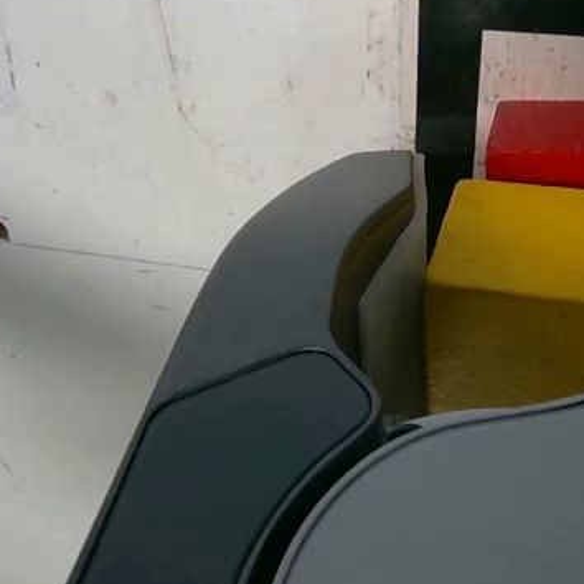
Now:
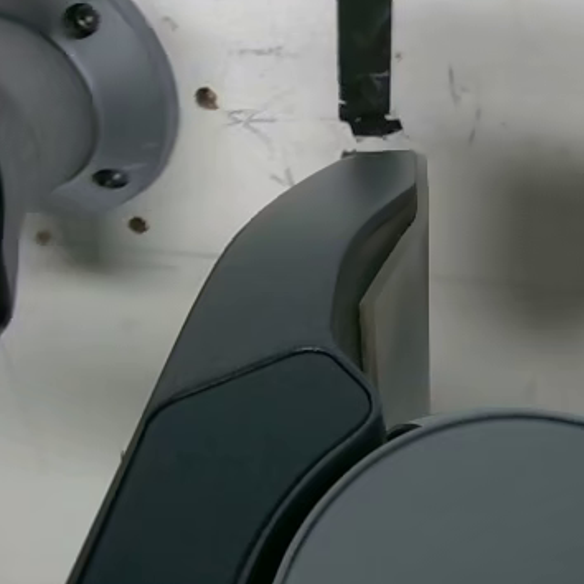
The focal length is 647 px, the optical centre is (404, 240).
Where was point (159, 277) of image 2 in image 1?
out of view
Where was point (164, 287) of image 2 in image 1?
out of view
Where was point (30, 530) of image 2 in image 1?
out of view
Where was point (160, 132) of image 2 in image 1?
out of view
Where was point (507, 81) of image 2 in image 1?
[23, 11]
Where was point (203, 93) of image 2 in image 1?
out of view
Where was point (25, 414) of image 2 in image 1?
out of view
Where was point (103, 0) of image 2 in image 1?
out of view
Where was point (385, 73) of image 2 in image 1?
out of view
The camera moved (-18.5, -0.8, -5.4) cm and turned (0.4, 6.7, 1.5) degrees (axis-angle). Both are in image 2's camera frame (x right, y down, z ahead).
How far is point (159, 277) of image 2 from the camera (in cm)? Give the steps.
In image 1: out of view, so can't triangulate
Depth ≈ 29.8 cm
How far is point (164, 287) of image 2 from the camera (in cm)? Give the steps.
In image 1: out of view, so can't triangulate
Depth ≈ 30.1 cm
